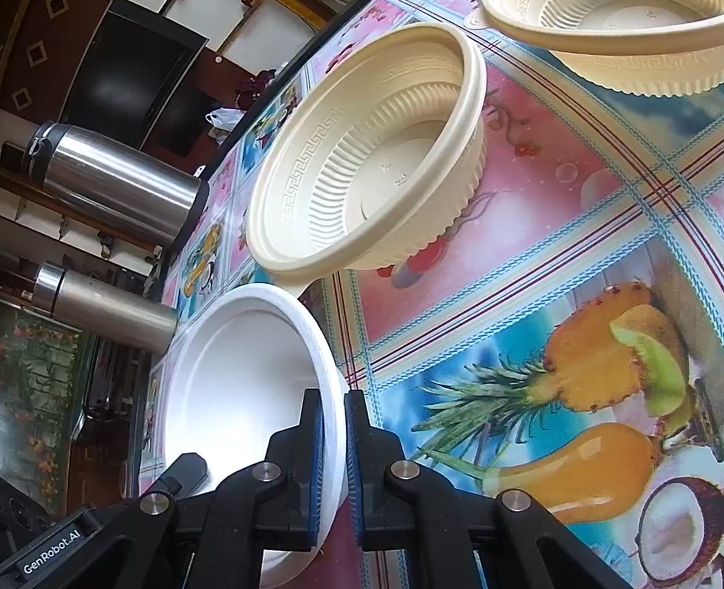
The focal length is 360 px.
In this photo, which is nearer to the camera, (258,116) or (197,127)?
(258,116)

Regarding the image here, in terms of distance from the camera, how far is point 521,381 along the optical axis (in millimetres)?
109

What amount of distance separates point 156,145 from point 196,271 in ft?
7.68

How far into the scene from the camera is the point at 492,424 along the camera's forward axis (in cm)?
11.0

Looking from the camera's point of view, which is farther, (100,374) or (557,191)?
(100,374)

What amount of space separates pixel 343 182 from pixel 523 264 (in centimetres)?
12.9

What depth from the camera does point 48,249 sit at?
244.2cm

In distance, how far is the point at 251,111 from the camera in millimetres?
503

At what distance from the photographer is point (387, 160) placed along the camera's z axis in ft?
0.65

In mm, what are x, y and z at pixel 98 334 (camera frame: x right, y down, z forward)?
(-312, 46, 349)

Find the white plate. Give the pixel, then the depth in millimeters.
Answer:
[248,406], 174 millimeters

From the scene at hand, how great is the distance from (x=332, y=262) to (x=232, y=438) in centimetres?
11.6

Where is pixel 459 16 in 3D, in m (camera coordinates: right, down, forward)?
(0.078, -0.206, 0.206)

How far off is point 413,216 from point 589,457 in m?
0.10

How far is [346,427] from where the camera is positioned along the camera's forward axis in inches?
4.09

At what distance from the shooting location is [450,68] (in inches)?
5.69

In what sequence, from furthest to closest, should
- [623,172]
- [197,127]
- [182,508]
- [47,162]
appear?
[197,127] → [47,162] → [623,172] → [182,508]

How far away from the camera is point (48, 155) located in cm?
33.3
